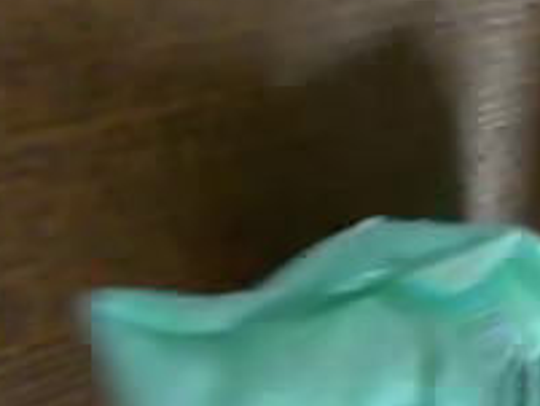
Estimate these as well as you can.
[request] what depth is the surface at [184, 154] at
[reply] approximately 0.113 metres
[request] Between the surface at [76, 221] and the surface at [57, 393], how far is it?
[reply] approximately 0.022 metres
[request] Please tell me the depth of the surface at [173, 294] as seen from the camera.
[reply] approximately 0.117 metres
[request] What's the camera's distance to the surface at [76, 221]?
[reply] approximately 0.111 metres
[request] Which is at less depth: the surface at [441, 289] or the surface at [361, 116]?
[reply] the surface at [441, 289]
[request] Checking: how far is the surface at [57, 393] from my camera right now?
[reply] approximately 0.115 metres
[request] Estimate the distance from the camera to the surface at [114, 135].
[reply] approximately 0.110 metres
